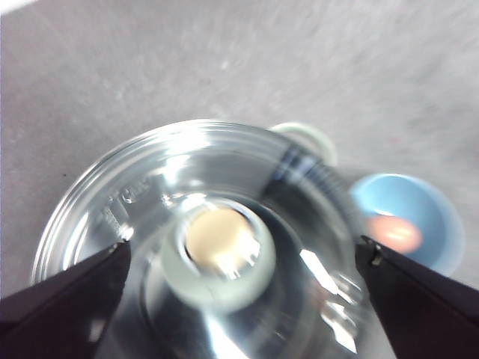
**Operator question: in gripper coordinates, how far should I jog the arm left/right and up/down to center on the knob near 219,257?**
Left 1.4 centimeters and down 3.7 centimeters.

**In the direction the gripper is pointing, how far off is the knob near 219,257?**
5.0 centimeters.

